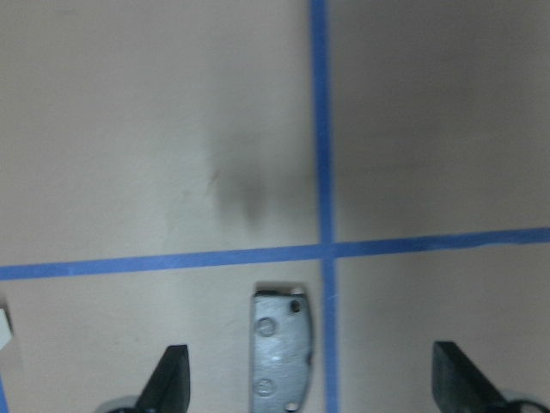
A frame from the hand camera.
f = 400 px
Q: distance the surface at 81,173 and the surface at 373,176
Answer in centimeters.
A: Roughly 20.0 centimeters in a straight line.
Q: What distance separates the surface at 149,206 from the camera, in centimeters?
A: The depth is 27.8 centimeters.
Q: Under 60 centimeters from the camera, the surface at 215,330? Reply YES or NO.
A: YES
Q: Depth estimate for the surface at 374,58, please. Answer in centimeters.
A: About 25.3 centimeters from the camera.
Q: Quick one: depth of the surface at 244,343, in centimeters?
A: Depth: 29.3 centimeters.
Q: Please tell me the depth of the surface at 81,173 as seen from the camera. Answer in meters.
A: Looks like 0.275 meters.
